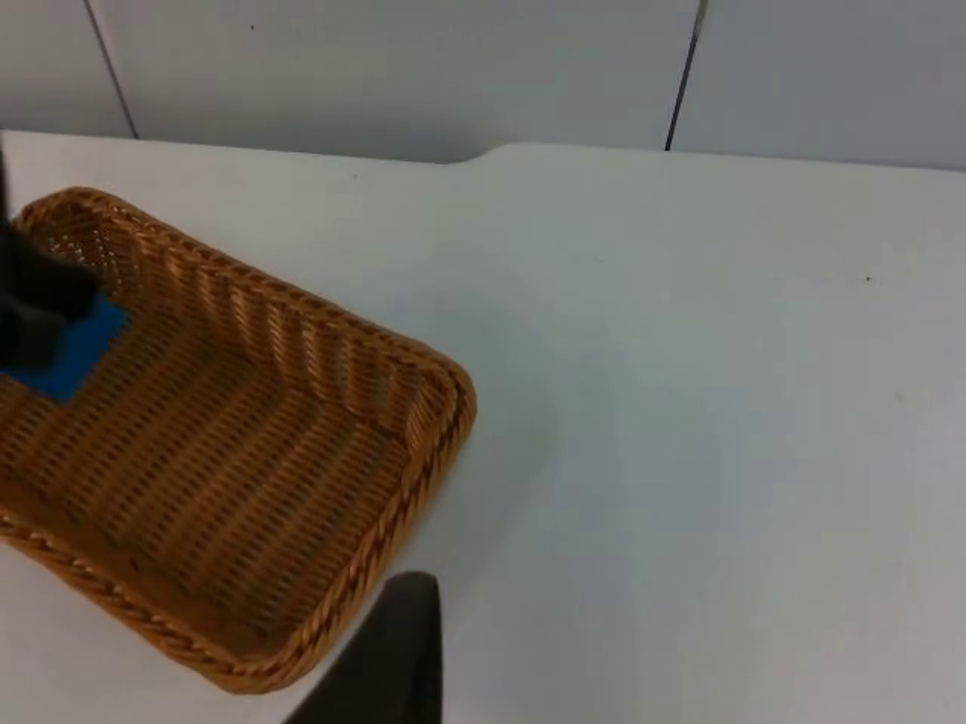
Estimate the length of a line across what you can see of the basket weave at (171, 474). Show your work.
Physical span: about 19.6 cm
Opposite edges: (106, 610), (266, 277)
Span in the image = sqrt((266 - 106)^2 + (610 - 277)^2) = 369 px
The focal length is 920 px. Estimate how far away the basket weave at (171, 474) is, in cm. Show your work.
Distance from the camera = focal length * physical span / span in the image = 920 * 19.6 / 369 = 48.9 cm
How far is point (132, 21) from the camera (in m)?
0.62
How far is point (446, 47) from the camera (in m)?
0.62
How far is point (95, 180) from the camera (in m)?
0.65
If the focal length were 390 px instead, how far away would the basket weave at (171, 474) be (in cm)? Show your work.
Distance from the camera = focal length * physical span / span in the image = 390 * 19.6 / 369 = 20.7 cm
